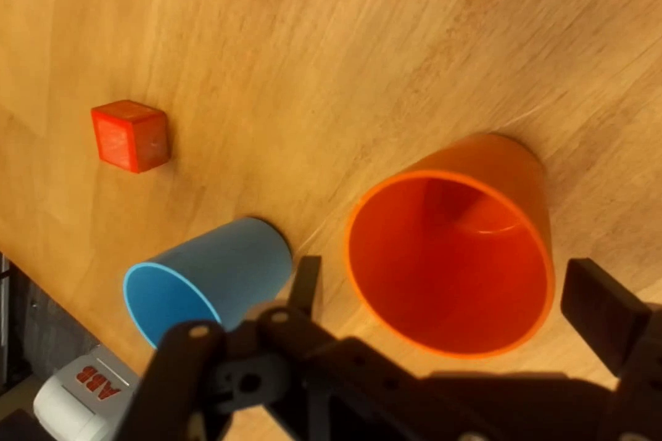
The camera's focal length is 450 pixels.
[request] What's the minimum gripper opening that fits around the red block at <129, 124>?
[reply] 45 mm
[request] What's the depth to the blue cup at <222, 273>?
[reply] 251 mm
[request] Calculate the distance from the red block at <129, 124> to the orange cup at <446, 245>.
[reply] 208 mm
